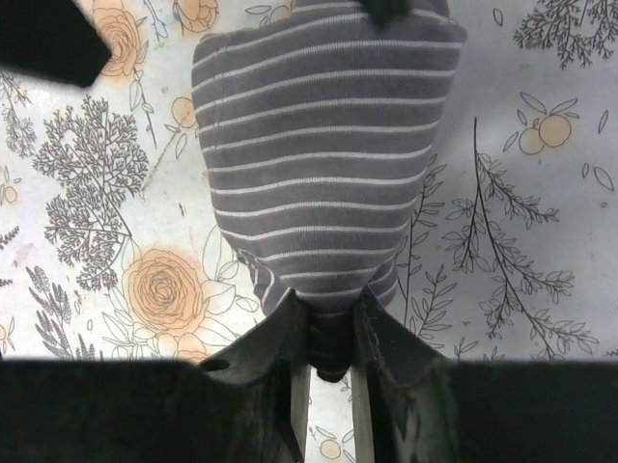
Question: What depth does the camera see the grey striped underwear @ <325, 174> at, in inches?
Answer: 4.4 in

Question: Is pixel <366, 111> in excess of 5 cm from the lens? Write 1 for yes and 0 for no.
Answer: 1

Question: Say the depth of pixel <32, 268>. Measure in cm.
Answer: 20.8 cm

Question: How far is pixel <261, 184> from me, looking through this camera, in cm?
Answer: 12.2 cm

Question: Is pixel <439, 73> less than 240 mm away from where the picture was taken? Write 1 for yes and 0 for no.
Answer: 1

